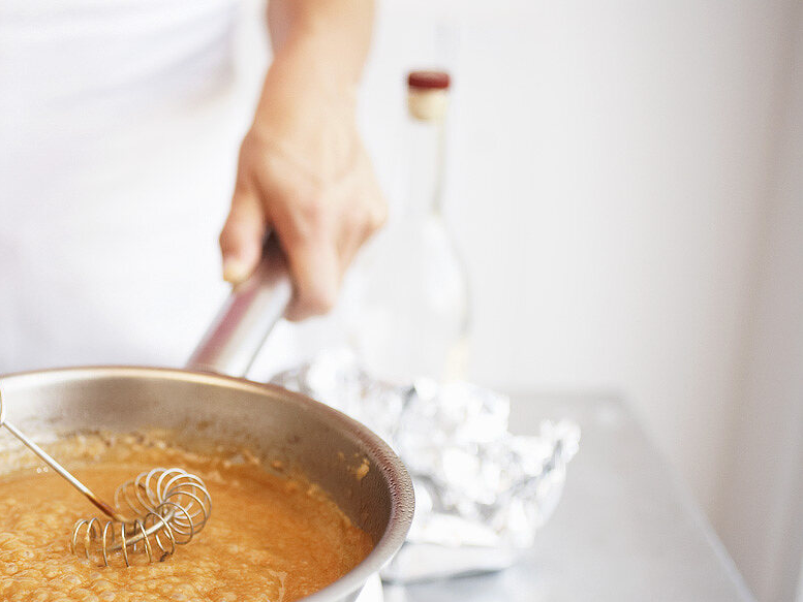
To pick up the glass bottle near (417, 261), how wide is it across? Report lengths in metres. Roughly is fine. -> ~0.07 m
To pick up the crumpled aluminium foil, how wide is it across? Report lengths in metres. Roughly is fine. -> ~0.14 m
The whisk spiral coil, length end to end? Report lengths in metres. Roughly is fine. -> ~0.06 m
